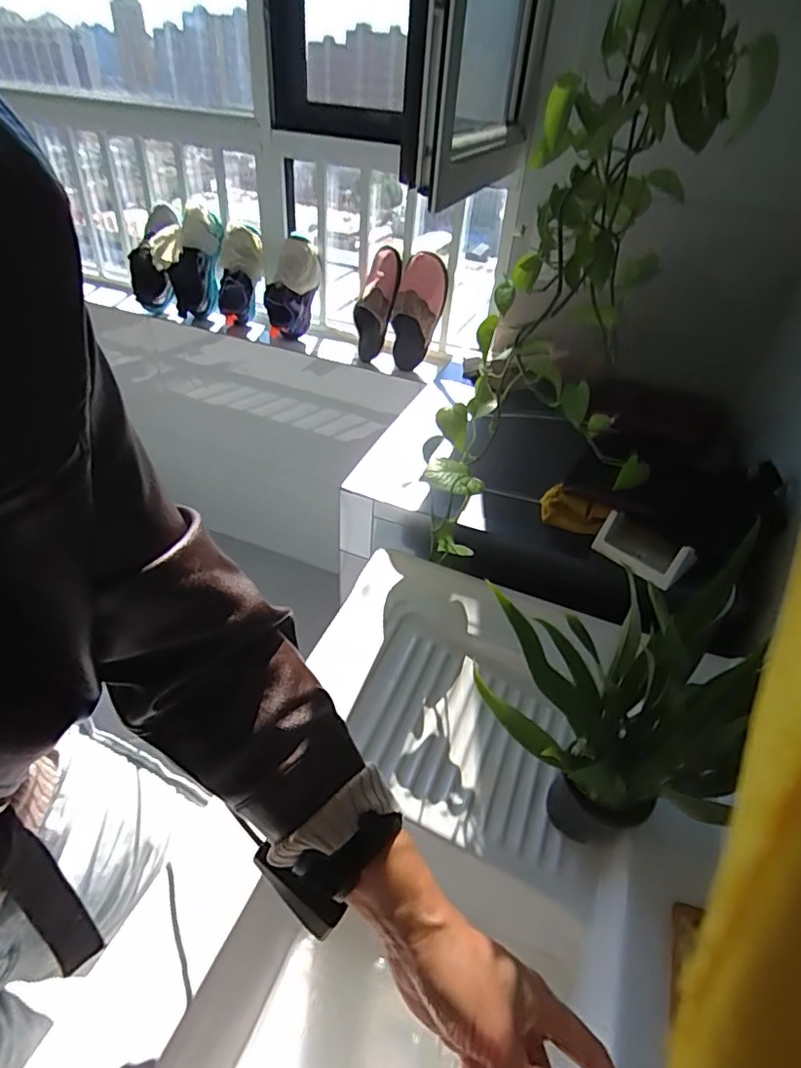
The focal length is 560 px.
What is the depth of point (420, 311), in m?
1.25
